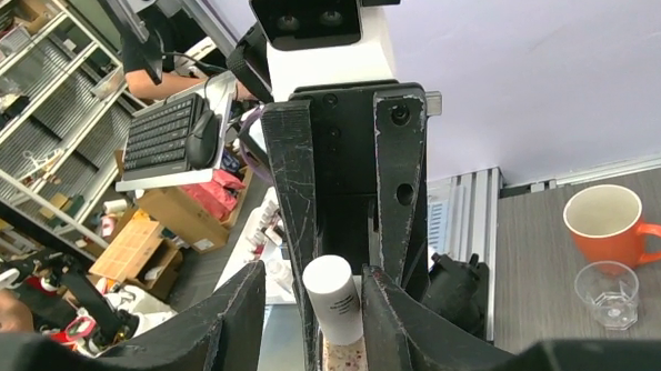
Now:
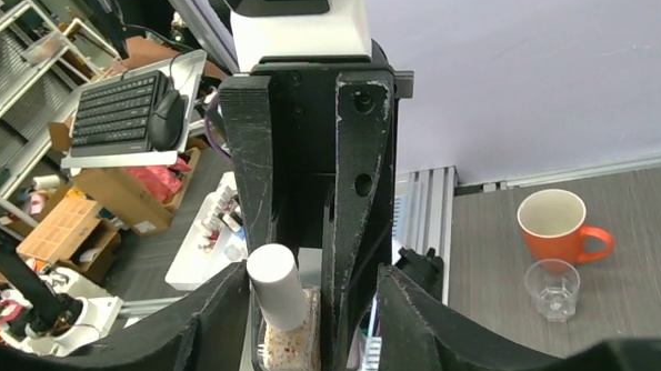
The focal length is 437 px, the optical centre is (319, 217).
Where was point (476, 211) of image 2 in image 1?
[522, 213]
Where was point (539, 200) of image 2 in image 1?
[588, 198]
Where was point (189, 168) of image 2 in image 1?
[243, 186]
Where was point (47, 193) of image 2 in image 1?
[116, 217]
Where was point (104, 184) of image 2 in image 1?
[165, 205]
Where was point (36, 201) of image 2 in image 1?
[106, 224]
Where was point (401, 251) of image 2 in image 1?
[434, 257]
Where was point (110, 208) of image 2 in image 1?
[171, 227]
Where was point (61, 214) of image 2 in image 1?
[128, 236]
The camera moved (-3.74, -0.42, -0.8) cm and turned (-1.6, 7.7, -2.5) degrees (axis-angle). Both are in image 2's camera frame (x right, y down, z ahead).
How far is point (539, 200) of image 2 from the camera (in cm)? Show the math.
Same point in image 1: (588, 198)
Lens distortion: small
Corrected for the turn = (588, 198) rotated by (1.6, -7.7, 2.5) degrees = (514, 197)
Shift in x = 514 - 539 = -25 px
Pixels from centre = 514 - 319 = 195 px
Depth = (focal length * move right - pixels from centre * move ahead) / shift = (437 * (-3.74) - 195 * (-0.8)) / (-25) = (-1634.38 - (-156)) / (-25) = -1478.38 / (-25) = 59.1 cm
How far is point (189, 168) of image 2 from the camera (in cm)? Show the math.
Same point in image 1: (243, 186)
Lens distortion: small
Corrected for the turn = (243, 186) rotated by (1.6, -7.7, 2.5) degrees = (182, 168)
Shift in x = 182 - 189 = -7 px, too small to triangulate
Estimated depth: about 298.9 cm
